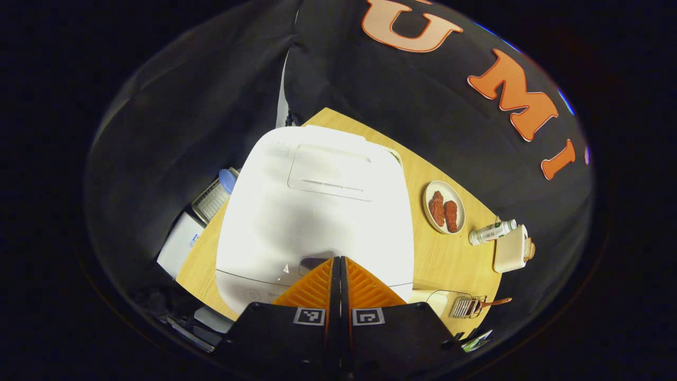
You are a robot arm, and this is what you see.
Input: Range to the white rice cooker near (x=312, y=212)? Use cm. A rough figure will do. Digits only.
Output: 19
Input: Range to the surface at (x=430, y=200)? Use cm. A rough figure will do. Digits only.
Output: 46
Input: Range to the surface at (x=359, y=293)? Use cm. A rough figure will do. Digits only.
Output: 9
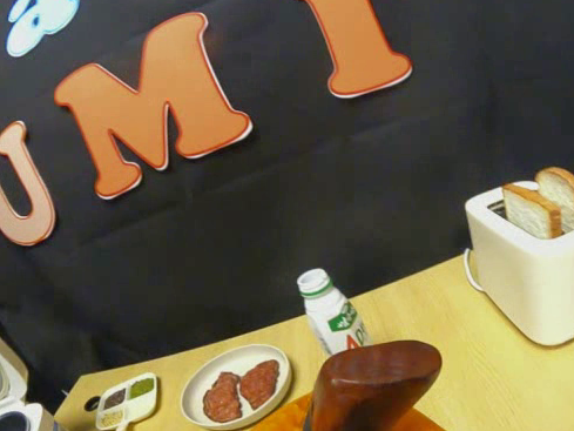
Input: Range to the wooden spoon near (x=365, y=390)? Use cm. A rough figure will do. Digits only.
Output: 8
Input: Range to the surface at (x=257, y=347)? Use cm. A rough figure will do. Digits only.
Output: 60
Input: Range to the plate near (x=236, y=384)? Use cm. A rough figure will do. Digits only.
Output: 54
